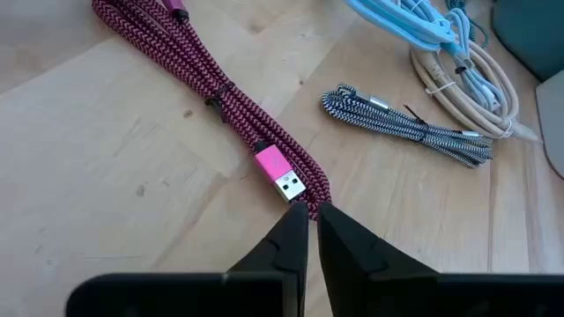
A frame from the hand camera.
> Estimate the camera's range to pixel 56,276. (in inches)
4.0
> Estimate the camera's range to pixel 512,48. (in inches)
17.4
> Estimate the camera's range to pixel 434,84. (in inches)
10.5
> Estimate the camera's range to pixel 11,228. (in inches)
4.0
> Estimate the camera's range to pixel 232,194. (in inches)
5.7
